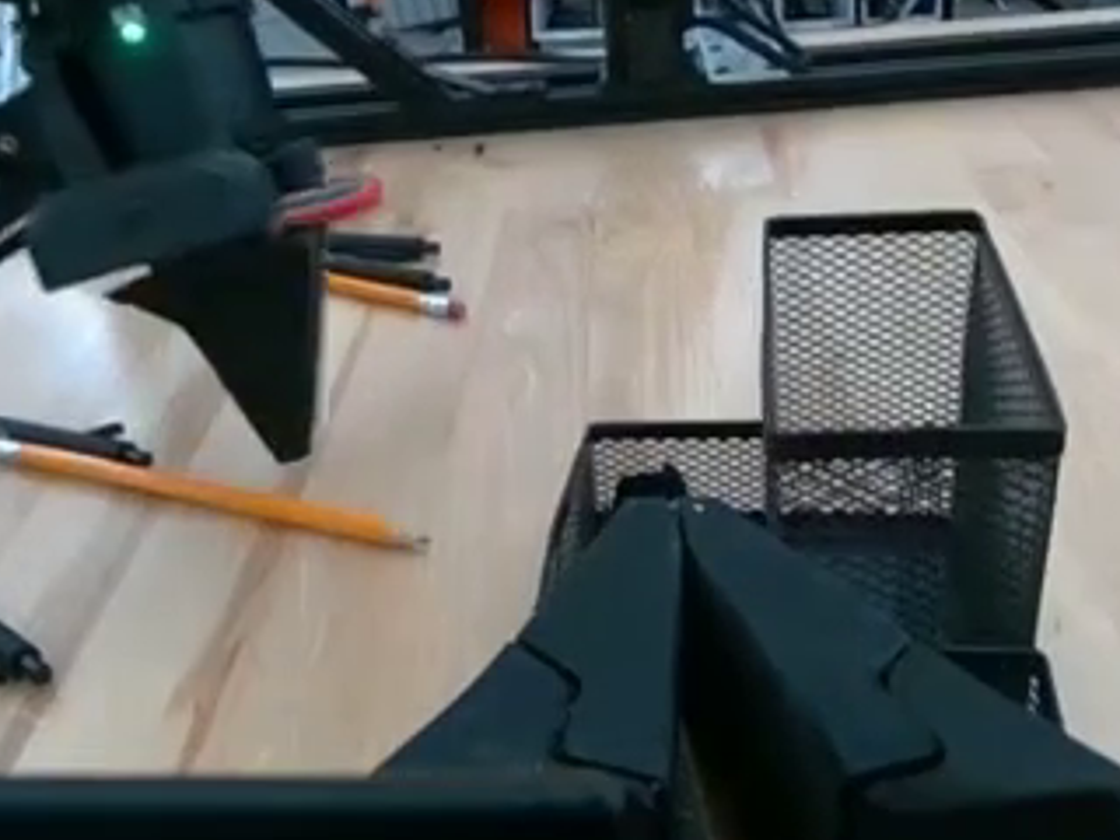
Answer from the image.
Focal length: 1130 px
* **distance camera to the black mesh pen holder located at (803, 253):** 11.2 in.
